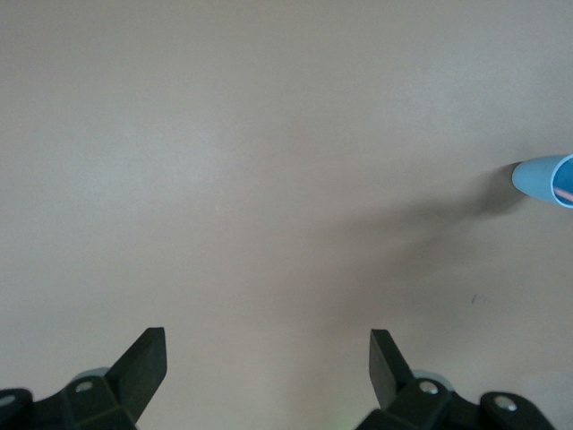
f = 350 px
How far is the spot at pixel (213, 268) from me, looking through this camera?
0.621 meters
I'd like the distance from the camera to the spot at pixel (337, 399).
0.664 meters
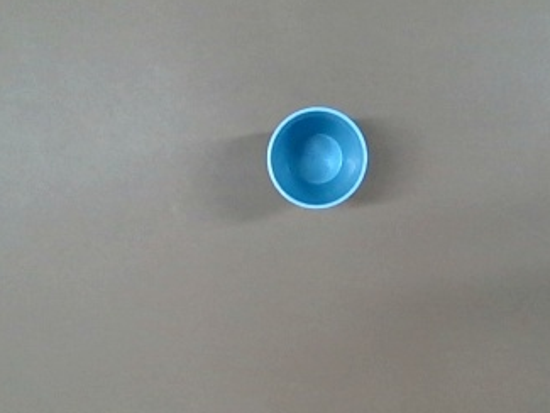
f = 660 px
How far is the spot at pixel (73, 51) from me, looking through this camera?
0.617 meters
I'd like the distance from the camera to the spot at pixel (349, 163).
0.577 meters
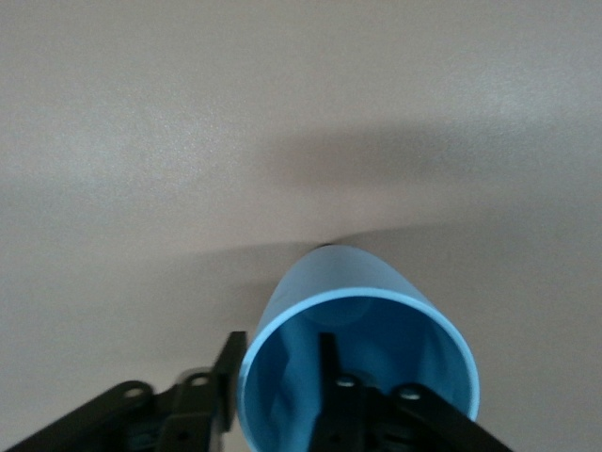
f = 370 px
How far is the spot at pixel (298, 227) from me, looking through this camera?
0.206 meters
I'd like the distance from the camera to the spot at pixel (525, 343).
0.224 meters
